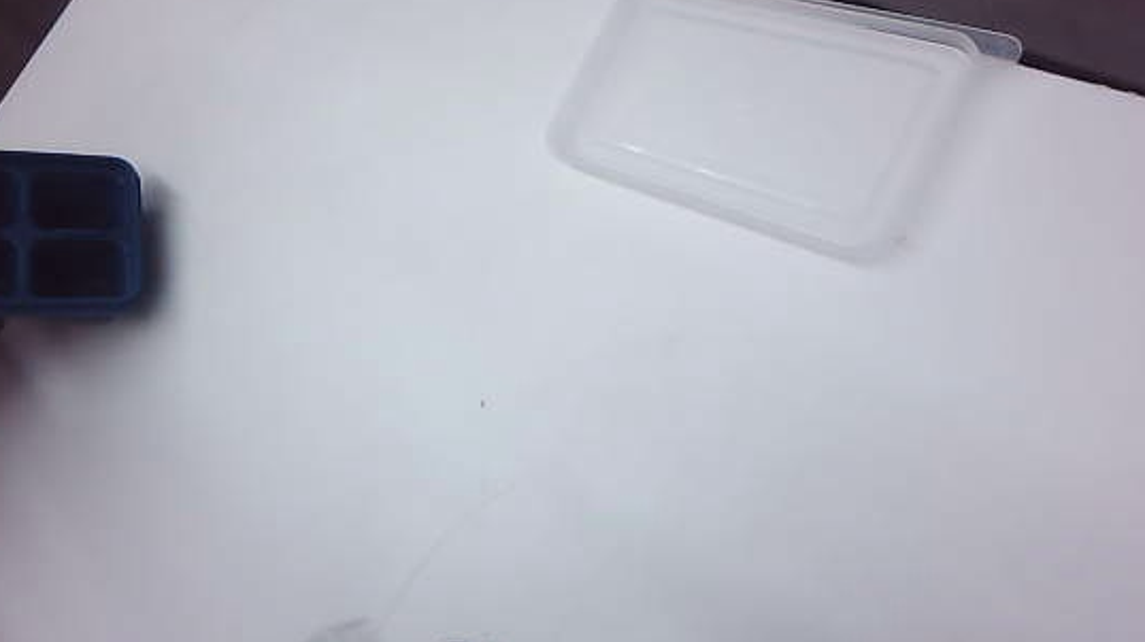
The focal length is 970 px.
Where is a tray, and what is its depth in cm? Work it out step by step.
Location: (3, 228)
Edges: (10, 151), (10, 317)
Size in pixels = 317 - 151 = 166 px
Real size ≈ 5.9 cm
Distance from the camera = focal length * real size / size in pixels = 970 * 5.9 / 166 = 34.5 cm
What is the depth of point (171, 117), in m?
0.406
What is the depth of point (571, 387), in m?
0.281
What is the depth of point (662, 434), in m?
0.264
